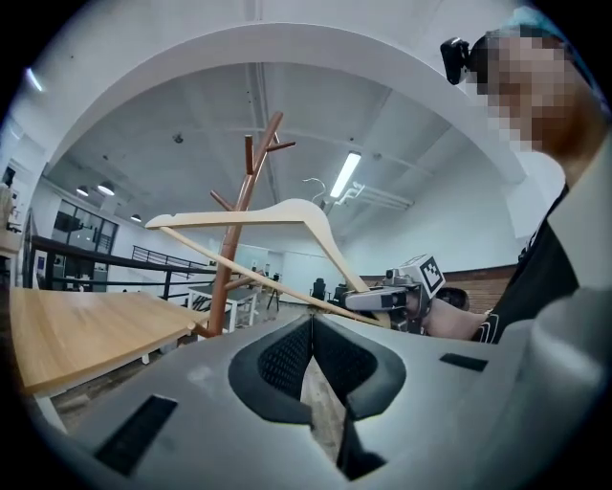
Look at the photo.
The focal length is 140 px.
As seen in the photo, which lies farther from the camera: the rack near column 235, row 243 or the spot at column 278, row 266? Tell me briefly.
It's the spot at column 278, row 266.
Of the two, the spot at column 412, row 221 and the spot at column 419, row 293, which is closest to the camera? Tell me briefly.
Should be the spot at column 419, row 293.
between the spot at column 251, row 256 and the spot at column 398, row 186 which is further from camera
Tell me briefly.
The spot at column 251, row 256 is deeper.
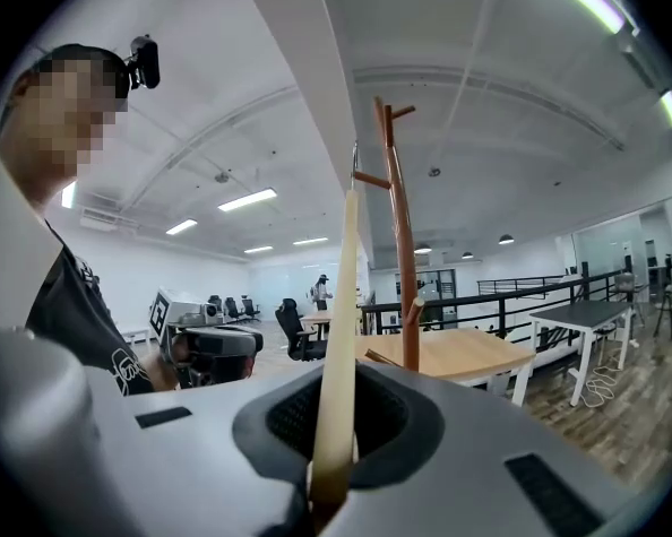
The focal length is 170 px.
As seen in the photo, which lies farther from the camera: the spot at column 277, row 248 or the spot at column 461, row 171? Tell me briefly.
It's the spot at column 277, row 248.
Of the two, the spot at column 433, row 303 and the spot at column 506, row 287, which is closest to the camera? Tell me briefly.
Should be the spot at column 433, row 303.
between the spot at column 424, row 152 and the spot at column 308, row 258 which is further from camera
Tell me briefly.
The spot at column 308, row 258 is deeper.
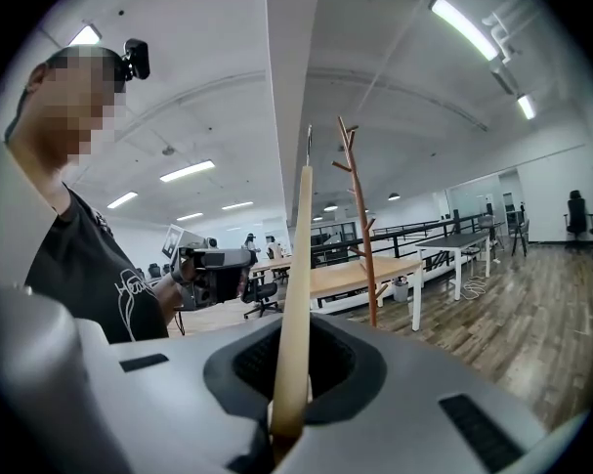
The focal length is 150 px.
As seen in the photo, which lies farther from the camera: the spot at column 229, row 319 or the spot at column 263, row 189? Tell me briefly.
It's the spot at column 263, row 189.
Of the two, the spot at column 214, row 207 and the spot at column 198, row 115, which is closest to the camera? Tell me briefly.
Should be the spot at column 198, row 115.
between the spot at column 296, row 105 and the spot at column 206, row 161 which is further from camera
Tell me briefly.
The spot at column 206, row 161 is deeper.
